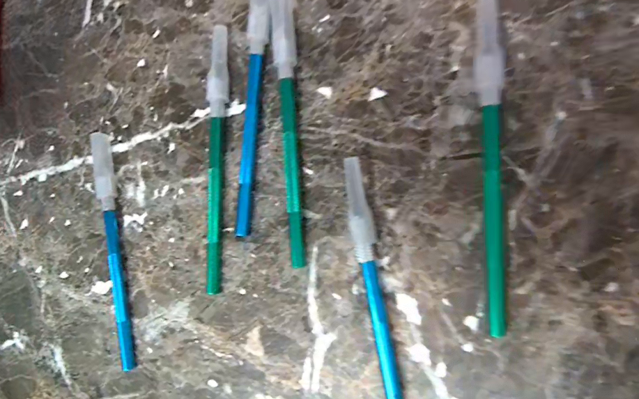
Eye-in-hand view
1. Give me the range from the camera to the surface at 226,236.
267 mm
2. hey which is further back, the surface at 524,306 or the surface at 321,340
The surface at 321,340
3. How far into the scene is the surface at 293,291, counting from the camera?
249 mm
4. Estimate the real-world distance between the surface at 226,236 and the surface at 503,348.
152 mm
5. Please verify whether the lens is less than 90 mm from the surface at 503,348. Yes or no?
No
6. Estimate the distance from the camera to the surface at 253,387.
254 mm
